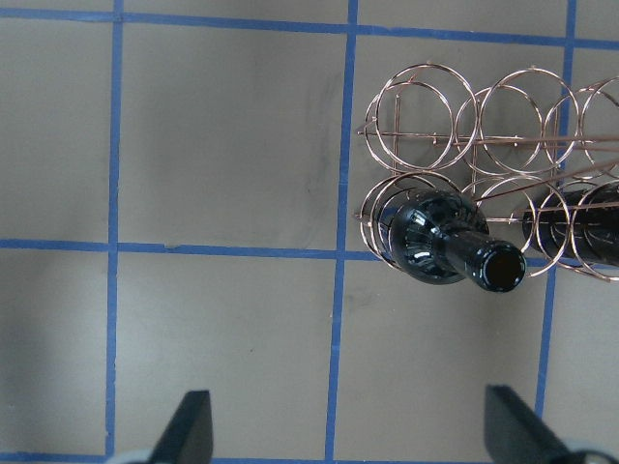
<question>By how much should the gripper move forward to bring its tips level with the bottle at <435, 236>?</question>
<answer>15.1 cm</answer>
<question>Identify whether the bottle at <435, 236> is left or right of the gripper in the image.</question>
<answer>right</answer>
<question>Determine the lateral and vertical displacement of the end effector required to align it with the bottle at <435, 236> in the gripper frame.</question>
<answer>7.1 cm to the right, 4.1 cm up</answer>
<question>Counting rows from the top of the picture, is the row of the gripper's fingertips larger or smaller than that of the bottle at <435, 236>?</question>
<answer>larger</answer>
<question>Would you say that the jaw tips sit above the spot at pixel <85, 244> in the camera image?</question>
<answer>no</answer>
